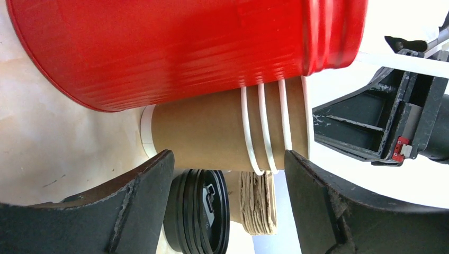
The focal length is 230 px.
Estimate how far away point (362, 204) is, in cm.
6.5
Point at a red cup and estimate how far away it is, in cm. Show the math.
Position in the image: (128, 54)
Opposite edges: (29, 55), (355, 55)
Size in the image = 355 − 29 = 326 px
Actual size ≈ 15.6 cm
Depth = focal length × actual size ÷ size in the image = 230 × 15.6 ÷ 326 = 11.0 cm
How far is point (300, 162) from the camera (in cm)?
11.9
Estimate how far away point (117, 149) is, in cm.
16.0
